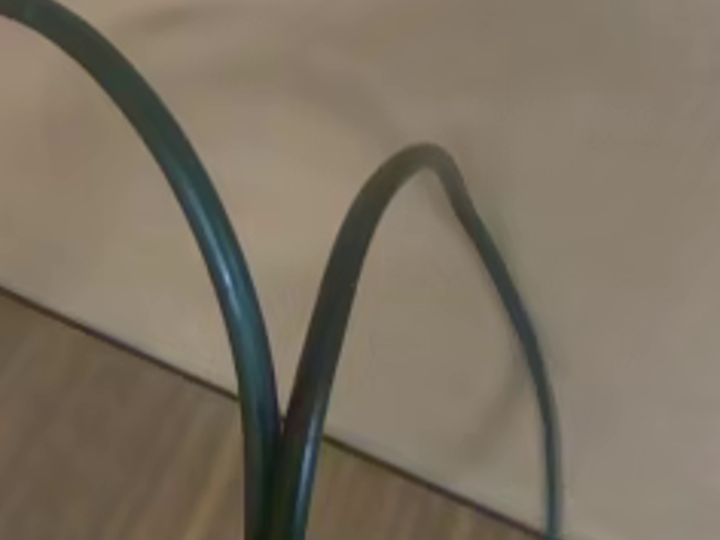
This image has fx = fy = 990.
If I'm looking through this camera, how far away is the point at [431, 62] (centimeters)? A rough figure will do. In this image, the depth of the point at [431, 62] is roughly 17 centimeters.
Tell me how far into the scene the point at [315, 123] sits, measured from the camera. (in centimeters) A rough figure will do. The z-distance from the camera to the point at [315, 123] is 19 centimeters.
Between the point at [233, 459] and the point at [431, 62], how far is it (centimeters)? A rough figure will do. A string stretched from the point at [431, 62] to the point at [233, 459] would measure 15 centimeters.
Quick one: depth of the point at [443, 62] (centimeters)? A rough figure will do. The camera sees the point at [443, 62] at a depth of 17 centimeters.
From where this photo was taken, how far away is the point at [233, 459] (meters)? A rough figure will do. The point at [233, 459] lies at roughly 0.28 meters from the camera.
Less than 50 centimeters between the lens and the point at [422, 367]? Yep.
